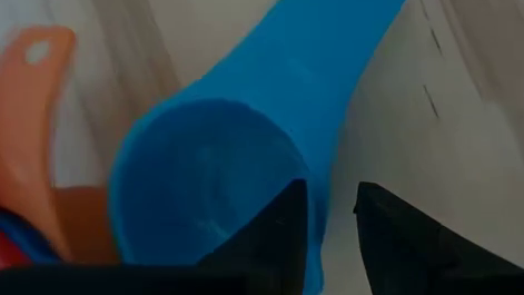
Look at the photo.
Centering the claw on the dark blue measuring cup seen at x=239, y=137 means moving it 3.4 cm to the left and 0.9 cm up.
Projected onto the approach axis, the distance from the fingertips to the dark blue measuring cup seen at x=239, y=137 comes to 2.9 cm.
